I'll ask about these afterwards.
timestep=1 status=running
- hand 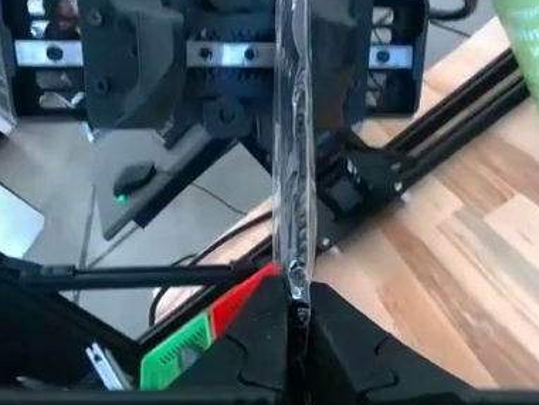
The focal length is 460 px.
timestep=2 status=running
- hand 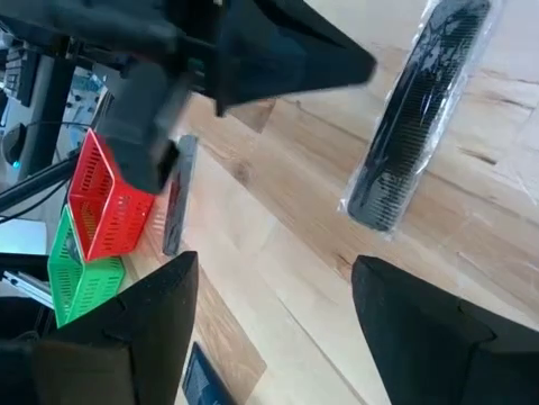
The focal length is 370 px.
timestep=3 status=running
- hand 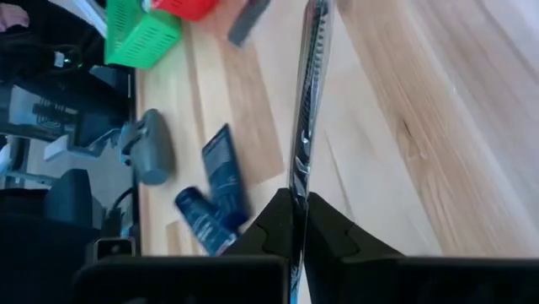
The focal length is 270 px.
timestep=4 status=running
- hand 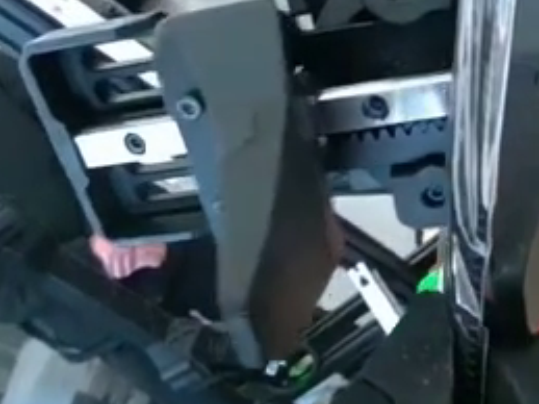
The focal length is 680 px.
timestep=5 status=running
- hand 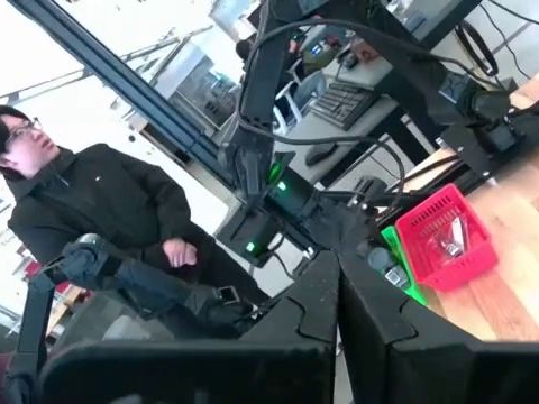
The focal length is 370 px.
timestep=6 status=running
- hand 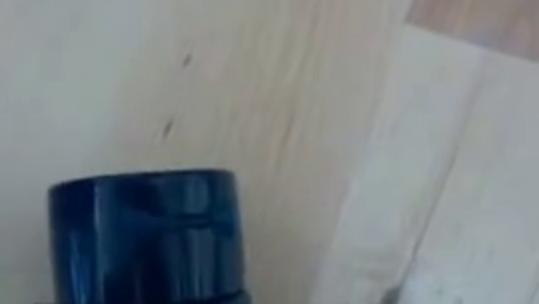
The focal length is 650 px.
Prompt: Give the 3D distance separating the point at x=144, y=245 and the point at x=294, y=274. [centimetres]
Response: 3.3 centimeters

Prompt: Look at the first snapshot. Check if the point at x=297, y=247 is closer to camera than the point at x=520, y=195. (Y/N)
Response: Y

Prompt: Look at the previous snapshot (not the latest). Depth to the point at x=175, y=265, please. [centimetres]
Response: 123.3 centimeters

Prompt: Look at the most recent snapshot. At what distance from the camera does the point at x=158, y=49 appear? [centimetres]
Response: 11.7 centimeters

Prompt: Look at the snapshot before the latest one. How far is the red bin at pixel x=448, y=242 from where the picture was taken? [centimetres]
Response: 54.0 centimeters

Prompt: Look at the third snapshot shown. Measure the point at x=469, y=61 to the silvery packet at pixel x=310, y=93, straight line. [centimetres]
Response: 14.8 centimeters

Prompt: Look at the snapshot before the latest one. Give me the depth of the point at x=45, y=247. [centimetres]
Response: 113.1 centimeters

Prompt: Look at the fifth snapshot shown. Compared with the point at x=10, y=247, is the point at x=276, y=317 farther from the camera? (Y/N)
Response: N

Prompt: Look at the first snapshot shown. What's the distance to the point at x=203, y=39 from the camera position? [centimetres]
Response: 20.1 centimeters

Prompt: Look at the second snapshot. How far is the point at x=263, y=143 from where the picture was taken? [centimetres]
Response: 29.4 centimeters

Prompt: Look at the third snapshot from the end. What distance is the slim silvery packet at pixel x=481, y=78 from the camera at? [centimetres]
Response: 8.3 centimeters

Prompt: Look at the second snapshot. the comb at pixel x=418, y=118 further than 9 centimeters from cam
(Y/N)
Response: Y

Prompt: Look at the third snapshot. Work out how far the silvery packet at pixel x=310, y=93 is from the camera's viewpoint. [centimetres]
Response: 7.4 centimeters

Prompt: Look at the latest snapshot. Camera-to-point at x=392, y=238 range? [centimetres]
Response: 11.3 centimeters

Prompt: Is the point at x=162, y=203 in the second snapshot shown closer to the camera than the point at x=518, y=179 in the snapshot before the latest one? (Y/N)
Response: Y

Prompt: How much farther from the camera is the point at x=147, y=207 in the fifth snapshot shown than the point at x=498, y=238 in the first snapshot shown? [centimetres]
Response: 85.9 centimeters

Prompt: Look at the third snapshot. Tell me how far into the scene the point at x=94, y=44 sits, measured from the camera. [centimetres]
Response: 55.3 centimeters

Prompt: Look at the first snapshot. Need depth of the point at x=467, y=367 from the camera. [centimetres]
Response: 39.2 centimeters

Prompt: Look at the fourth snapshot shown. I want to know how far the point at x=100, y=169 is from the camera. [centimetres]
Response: 18.6 centimeters

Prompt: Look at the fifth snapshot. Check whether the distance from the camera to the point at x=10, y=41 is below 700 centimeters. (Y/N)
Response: Y

